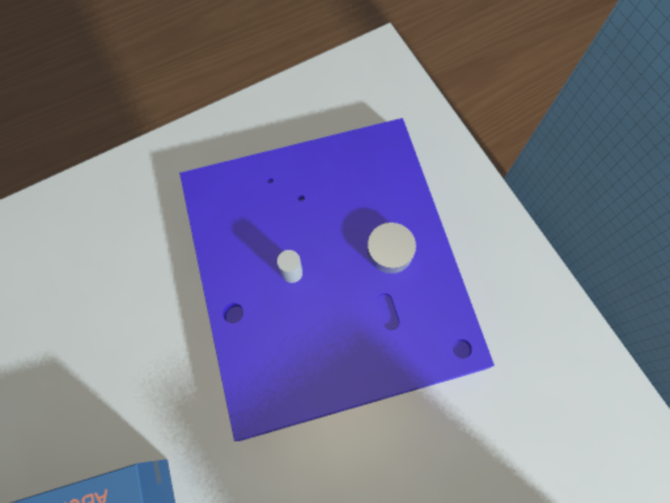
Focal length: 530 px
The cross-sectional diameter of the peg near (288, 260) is 1.4 cm.
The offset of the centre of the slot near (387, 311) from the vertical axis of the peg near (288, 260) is 6.9 cm.
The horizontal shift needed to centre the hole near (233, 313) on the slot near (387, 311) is 10.2 cm.
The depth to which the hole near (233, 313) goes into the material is 1.1 cm.
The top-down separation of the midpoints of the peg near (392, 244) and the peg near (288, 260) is 6.8 cm.
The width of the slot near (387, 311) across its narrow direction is 1.1 cm.
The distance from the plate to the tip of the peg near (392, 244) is 1.3 cm.
